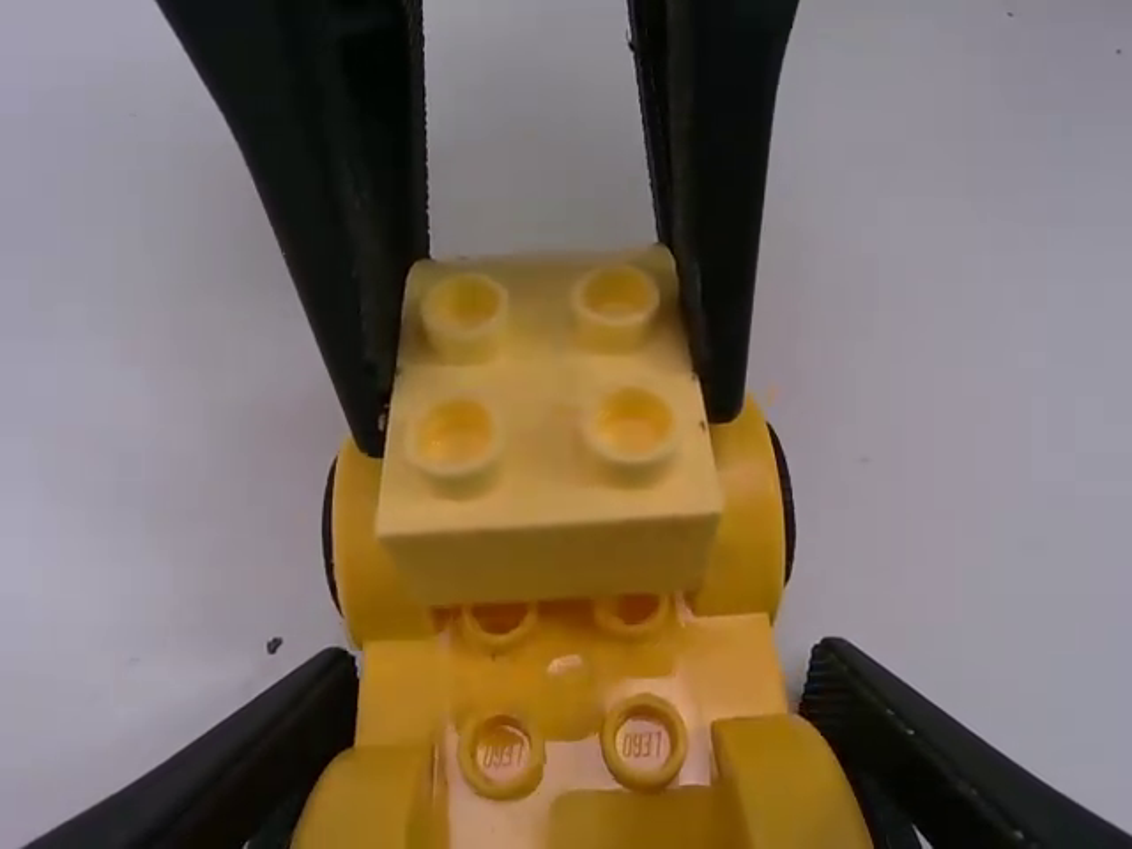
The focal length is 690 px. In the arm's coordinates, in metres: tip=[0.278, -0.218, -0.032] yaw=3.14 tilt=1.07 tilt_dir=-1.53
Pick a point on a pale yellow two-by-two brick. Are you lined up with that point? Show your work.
Pale yellow two-by-two brick: at (549, 382)
Spot straight below the gripper: (584, 681)
Offset right in the image ≈ 0.000 m
Offset up in the image ≈ 0.020 m
Image right, in the arm's axes = (cos(yaw), sin(yaw)) = (cos(3.14), sin(3.14)) = (-1.000, 0.002)
Image up, in the arm's axes = (-sin(yaw), cos(yaw)) = (-0.002, -1.000)
Move = offset right × image right + offset up × image up = 0.000 × (-1.000, 0.002) + 0.020 × (-0.002, -1.000) = (0.000, -0.020) m
Target = tip + move = (0.278, -0.218) + (0.000, -0.020) = (0.278, -0.238) m
Distance to move = √(0.000² + (-0.020)²) = 0.02000 m
Lined up (within 0.02 m)? 0.02000 ≥ 0.02, so no
